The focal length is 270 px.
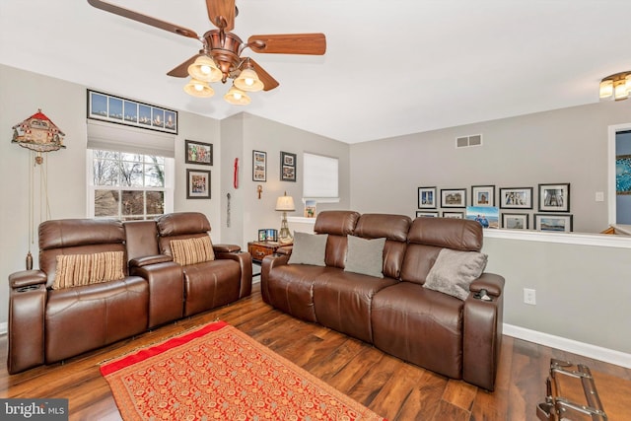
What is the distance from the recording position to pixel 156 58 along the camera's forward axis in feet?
8.38

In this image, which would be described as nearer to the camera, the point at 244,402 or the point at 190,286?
the point at 244,402

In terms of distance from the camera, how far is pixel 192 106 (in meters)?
3.85

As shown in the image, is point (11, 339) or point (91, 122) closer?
point (11, 339)

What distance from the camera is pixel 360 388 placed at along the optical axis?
1.82m

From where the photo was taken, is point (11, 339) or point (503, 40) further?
point (503, 40)

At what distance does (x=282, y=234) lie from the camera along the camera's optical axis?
169 inches

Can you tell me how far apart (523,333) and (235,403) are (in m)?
2.56

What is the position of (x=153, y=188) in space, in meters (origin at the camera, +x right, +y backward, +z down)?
(-2.29, -3.77, -0.31)

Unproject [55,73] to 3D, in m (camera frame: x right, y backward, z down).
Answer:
(-2.72, -2.80, -1.44)

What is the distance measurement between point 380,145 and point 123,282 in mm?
5048

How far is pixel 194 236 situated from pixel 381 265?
238cm

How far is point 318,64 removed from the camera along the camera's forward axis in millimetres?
2645

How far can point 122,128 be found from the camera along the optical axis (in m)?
3.37

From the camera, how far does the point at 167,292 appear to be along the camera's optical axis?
2682mm

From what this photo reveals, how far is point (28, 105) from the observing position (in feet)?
9.04

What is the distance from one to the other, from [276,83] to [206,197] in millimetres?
2679

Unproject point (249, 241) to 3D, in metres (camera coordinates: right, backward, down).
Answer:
(-1.02, -4.15, 0.47)

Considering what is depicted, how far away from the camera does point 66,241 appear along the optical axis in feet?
8.48

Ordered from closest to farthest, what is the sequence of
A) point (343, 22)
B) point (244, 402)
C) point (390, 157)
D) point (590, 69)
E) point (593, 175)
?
point (244, 402) < point (343, 22) < point (590, 69) < point (593, 175) < point (390, 157)

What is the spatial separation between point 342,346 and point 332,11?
2.67 meters

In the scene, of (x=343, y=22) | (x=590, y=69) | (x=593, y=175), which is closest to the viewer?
(x=343, y=22)

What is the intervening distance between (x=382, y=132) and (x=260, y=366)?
15.0ft
